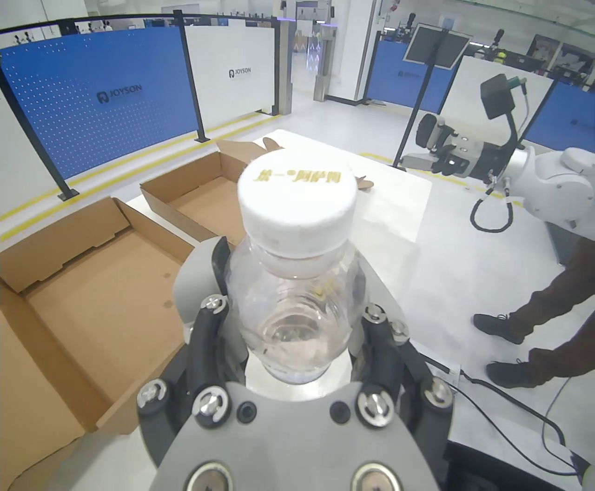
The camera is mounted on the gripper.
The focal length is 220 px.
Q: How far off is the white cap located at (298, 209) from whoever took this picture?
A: 63 mm
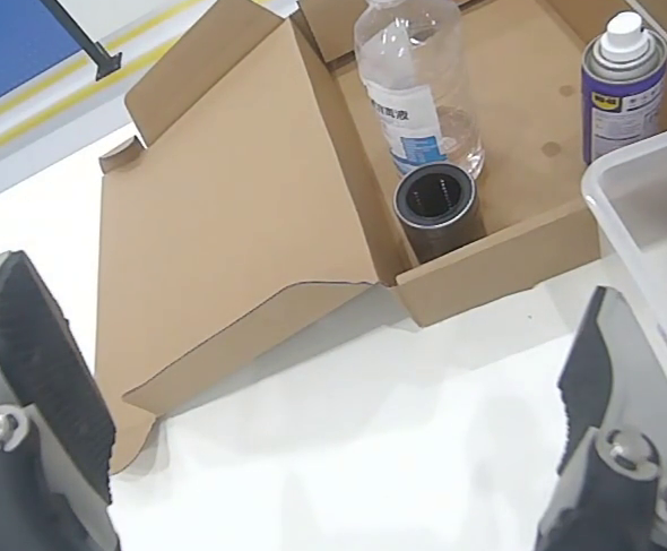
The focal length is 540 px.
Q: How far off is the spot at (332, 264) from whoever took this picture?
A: 347 mm
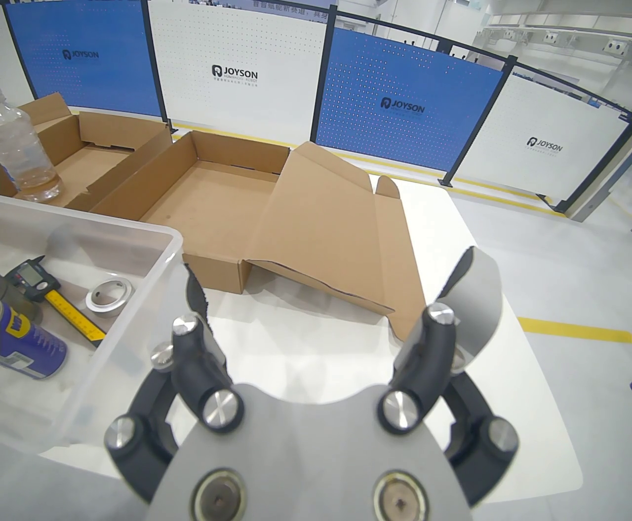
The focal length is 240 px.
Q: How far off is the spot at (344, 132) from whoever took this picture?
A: 2291 mm
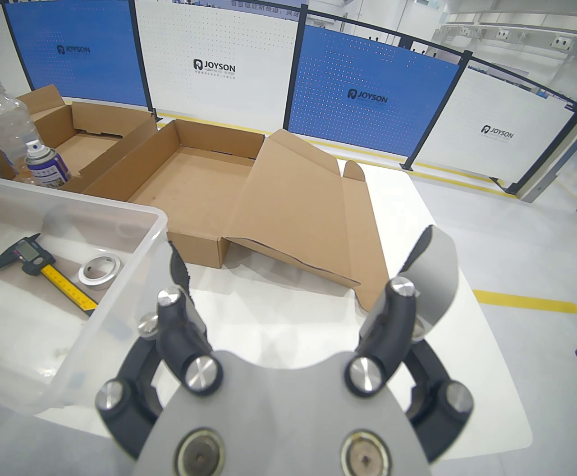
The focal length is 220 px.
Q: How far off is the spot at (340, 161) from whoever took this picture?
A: 569 mm
